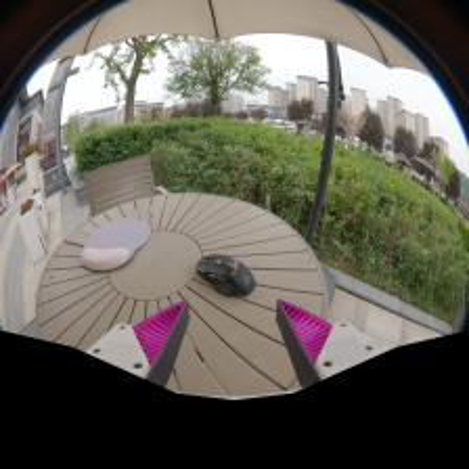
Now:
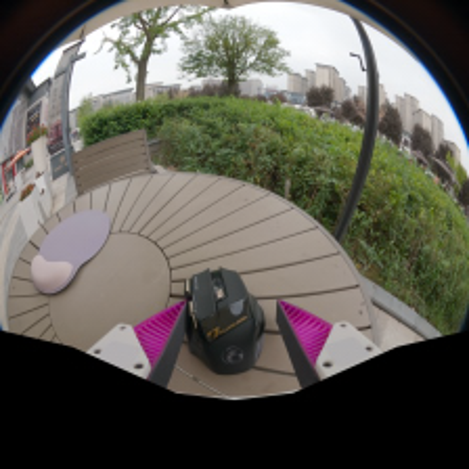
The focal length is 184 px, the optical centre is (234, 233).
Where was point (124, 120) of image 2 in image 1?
[116, 141]
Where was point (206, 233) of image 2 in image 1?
[216, 228]
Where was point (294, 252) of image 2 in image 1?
[267, 235]
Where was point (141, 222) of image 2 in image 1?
[172, 224]
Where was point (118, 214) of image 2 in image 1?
[152, 220]
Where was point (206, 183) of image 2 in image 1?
[208, 199]
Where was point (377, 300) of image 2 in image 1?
[357, 291]
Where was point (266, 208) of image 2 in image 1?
[250, 213]
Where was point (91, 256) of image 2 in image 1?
[142, 244]
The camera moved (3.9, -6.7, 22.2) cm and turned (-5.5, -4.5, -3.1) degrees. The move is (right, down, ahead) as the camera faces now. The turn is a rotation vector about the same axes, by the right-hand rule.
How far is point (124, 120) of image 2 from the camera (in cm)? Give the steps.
In image 1: (116, 141)
Lens distortion: too large to triangulate
Depth by eye ≈ 232.3 cm
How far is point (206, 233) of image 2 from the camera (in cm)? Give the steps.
In image 1: (216, 228)
Lens distortion: small
Without the rotation = (216, 228) rotated by (5.5, 4.5, 3.1) degrees = (231, 210)
Shift in x = 231 - 206 = 25 px
Pixels from centre = 231 - 234 = -3 px
Depth = (focal length * move right - pixels from centre * move ahead) / shift = (184 * 3.9 - (-3) * 22.2) / 25 = (717.6 - (-66.6)) / 25 = 784.2 / 25 = 31.4 cm
